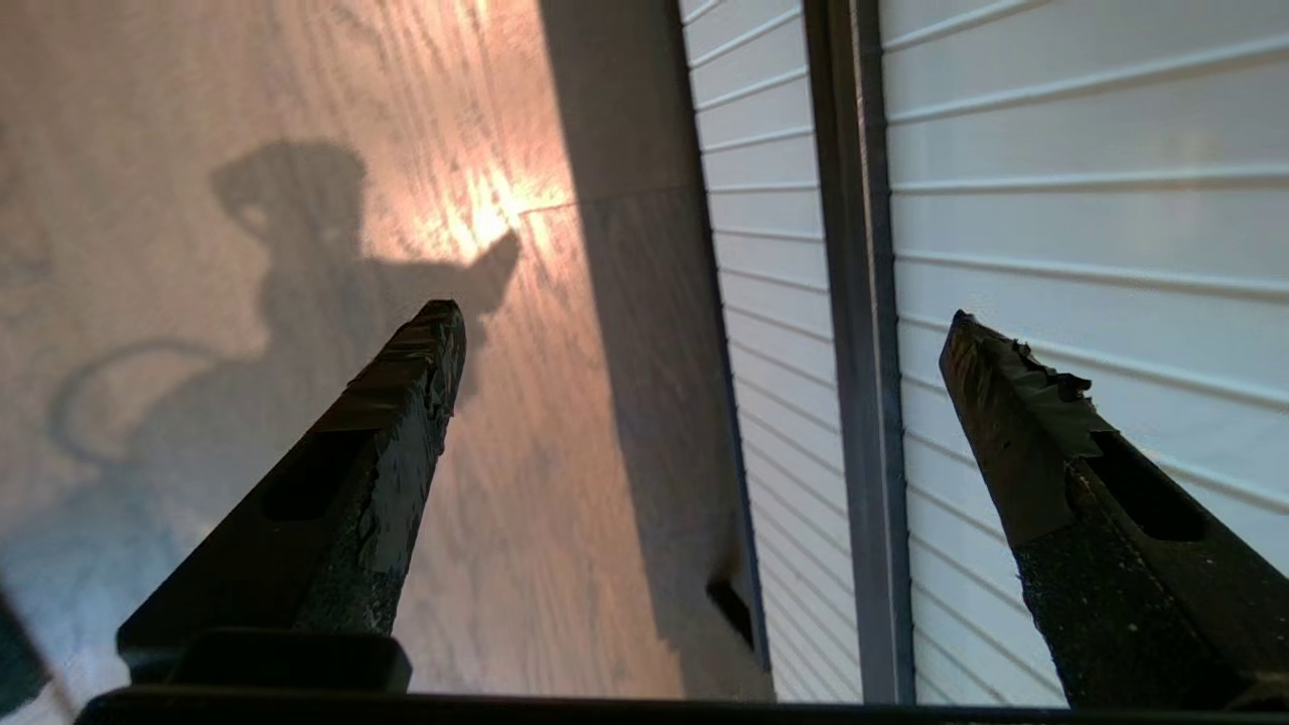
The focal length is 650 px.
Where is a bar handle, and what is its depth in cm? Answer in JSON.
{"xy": [857, 332], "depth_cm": 22.5}
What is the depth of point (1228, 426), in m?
0.131
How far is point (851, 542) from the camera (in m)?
0.260
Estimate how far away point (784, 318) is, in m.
0.290
